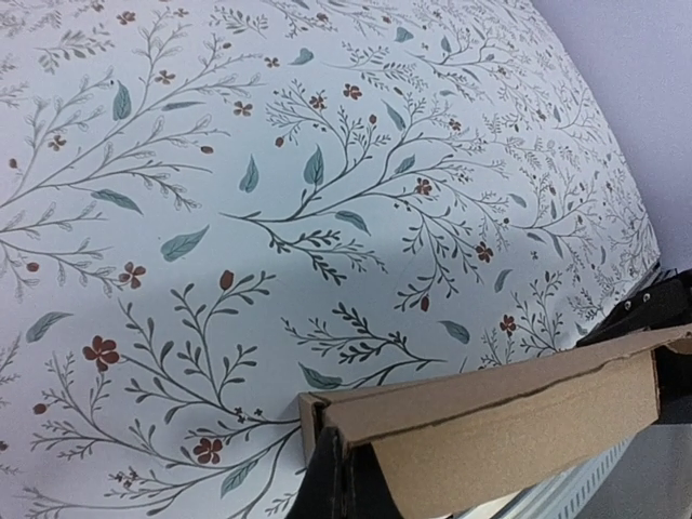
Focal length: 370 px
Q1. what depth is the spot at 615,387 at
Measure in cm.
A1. 13.1 cm

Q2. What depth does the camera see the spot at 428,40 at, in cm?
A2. 34.8 cm

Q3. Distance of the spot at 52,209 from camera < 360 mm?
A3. yes

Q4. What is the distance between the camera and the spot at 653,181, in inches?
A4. 19.7 in

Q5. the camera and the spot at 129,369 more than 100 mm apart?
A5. yes

